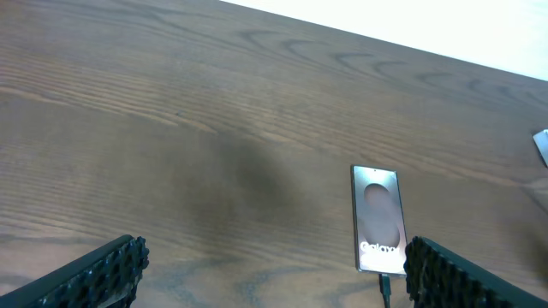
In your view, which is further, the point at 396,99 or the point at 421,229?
the point at 396,99

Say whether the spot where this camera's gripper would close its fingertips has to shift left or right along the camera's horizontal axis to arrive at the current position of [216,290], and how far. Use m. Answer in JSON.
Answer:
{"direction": "left", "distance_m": 0.070}

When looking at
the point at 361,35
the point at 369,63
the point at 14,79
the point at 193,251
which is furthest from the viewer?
the point at 361,35

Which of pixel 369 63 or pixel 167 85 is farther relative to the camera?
pixel 369 63

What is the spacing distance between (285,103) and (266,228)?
0.740 feet

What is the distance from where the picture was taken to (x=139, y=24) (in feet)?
1.697

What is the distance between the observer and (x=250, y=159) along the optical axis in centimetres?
42.2

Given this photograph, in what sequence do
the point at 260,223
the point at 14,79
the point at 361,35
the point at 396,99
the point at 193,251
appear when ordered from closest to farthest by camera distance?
the point at 193,251 → the point at 260,223 → the point at 14,79 → the point at 396,99 → the point at 361,35

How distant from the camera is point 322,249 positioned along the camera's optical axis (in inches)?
14.80

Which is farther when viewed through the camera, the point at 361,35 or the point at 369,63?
the point at 361,35

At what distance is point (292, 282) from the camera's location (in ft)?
1.139

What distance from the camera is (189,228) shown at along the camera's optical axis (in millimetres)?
354

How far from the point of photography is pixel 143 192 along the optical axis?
36.5 cm

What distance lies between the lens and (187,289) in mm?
320

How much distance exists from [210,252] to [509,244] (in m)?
0.465

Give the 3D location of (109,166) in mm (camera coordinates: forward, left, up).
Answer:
(373, 225, -17)

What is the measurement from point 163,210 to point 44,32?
0.385m

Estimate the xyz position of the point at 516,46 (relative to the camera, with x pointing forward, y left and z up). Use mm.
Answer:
(647, -565, 253)

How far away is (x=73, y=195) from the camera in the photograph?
1.131ft

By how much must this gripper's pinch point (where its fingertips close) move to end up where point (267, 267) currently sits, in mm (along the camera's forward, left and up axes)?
(255, 10, -109)

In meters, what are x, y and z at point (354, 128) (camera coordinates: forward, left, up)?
(0.496, -0.138, 0.045)

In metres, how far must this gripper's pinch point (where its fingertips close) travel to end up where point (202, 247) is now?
0.279

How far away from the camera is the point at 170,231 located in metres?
0.348

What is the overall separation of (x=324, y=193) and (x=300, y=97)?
0.188m

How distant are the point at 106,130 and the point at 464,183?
23.18 inches

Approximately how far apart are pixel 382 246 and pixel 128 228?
1.102ft

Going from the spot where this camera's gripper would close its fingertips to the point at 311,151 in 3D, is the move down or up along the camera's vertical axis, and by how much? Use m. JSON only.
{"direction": "up", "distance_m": 0.039}
